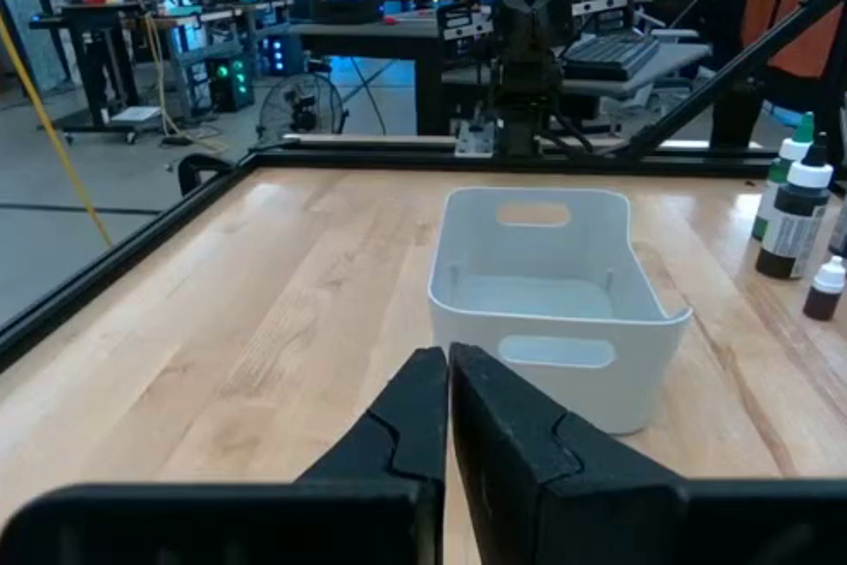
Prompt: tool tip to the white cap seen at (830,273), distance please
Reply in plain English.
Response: That's about 43.2 cm.

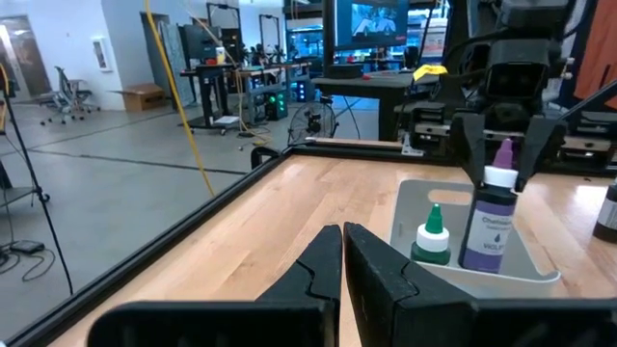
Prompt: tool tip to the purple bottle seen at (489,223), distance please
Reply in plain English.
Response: That's about 20.8 cm.

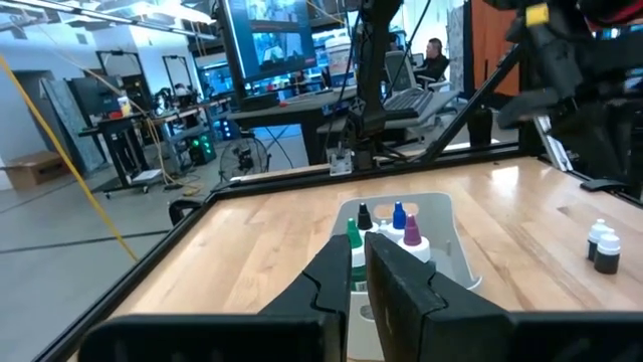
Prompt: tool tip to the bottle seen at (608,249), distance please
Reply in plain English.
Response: That's about 36.9 cm.

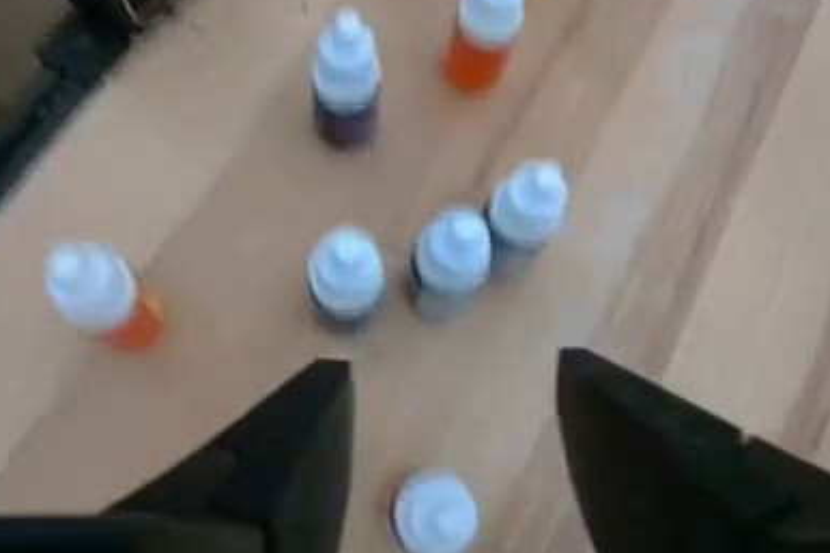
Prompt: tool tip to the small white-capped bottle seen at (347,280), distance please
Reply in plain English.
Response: That's about 5.3 cm.

